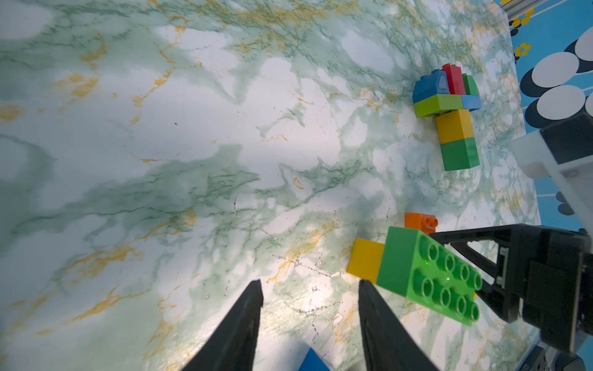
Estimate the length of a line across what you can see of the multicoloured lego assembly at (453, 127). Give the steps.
Physical size ≈ 12.9 cm
Edges: (439, 70), (464, 169)
Size in pixels = √((464 − 439)² + (169 − 70)²) = 102 px
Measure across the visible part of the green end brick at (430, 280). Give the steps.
Physical size ≈ 3.0 cm
Edges: (420, 304), (445, 248)
Size in pixels = √((445 − 420)² + (304 − 248)²) = 61 px
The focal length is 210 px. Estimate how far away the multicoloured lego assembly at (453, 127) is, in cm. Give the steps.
Distance = focal length × physical size / size in pixels = 210 × 12.9 / 102 = 26.6 cm
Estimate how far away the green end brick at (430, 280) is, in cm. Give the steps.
Distance = focal length × physical size / size in pixels = 210 × 3.0 / 61 = 10.3 cm
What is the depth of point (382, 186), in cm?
23.5
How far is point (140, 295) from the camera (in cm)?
12.2
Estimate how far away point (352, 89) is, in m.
0.227
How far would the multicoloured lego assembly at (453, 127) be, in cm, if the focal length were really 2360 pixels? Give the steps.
Distance = focal length × physical size / size in pixels = 2360 × 12.9 / 102 = 298.5 cm
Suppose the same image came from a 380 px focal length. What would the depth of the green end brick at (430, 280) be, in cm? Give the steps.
Distance = focal length × physical size / size in pixels = 380 × 3.0 / 61 = 18.7 cm
